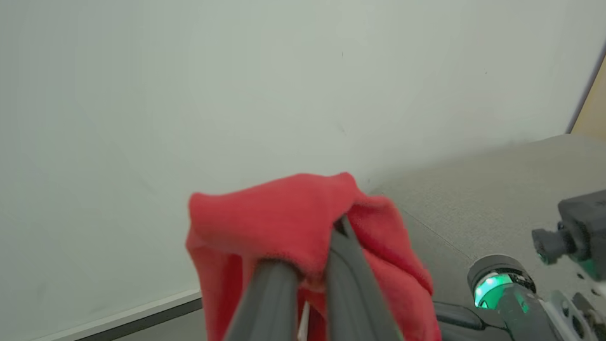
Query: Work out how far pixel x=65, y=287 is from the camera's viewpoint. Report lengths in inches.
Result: 22.0 inches
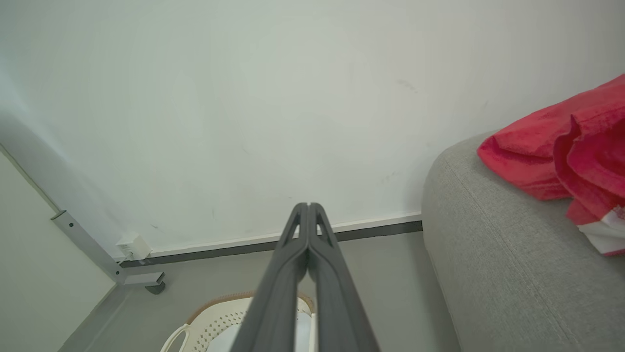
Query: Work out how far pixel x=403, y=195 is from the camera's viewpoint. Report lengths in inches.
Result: 26.1 inches
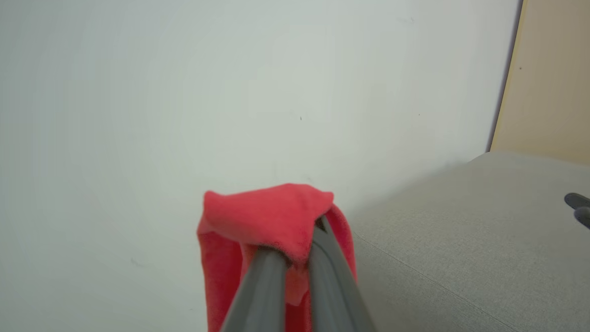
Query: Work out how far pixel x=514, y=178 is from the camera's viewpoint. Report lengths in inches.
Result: 30.8 inches
